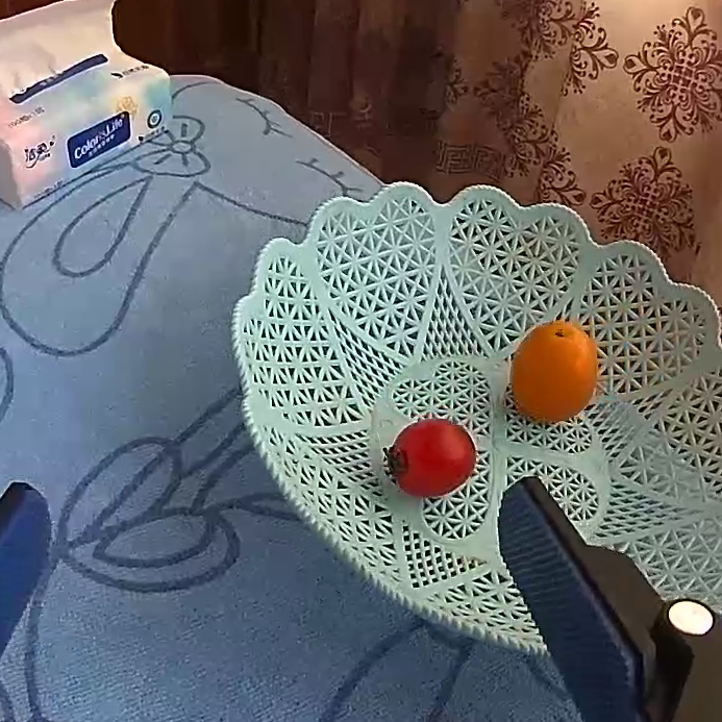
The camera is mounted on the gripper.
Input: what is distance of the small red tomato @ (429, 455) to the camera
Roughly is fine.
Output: 21 cm.
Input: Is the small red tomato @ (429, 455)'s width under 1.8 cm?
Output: Nope.
